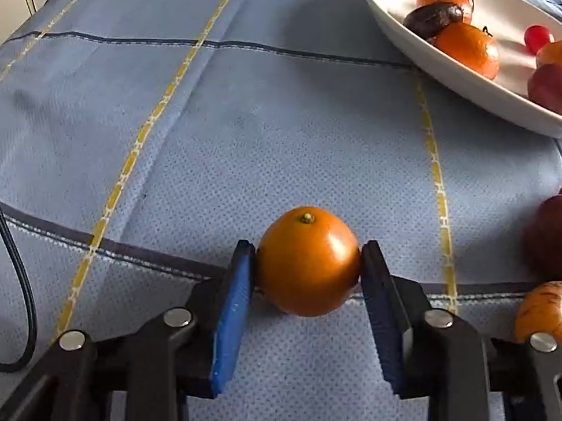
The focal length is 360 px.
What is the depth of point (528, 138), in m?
0.208
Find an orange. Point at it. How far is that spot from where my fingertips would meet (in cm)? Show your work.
Where the fingertips would meet: pixel (305, 257), depth: about 13.1 cm
Orange: pixel (309, 269), depth: about 10.4 cm
Forward = object depth - fingertip depth = 10.4 - 13.1 = -2.7 cm
Right of the fingertips: about 0.1 cm
Down from the fingertips: about -0.3 cm
Distance = sqrt(forward^2 + right^2 + down^2) = sqrt((-2.7)^2 + 0.1^2 + (-0.3)^2) = 2.7 cm
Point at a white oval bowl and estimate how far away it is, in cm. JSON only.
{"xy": [457, 62], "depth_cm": 18.1}
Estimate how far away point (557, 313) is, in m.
0.102
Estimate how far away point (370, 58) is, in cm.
24.6
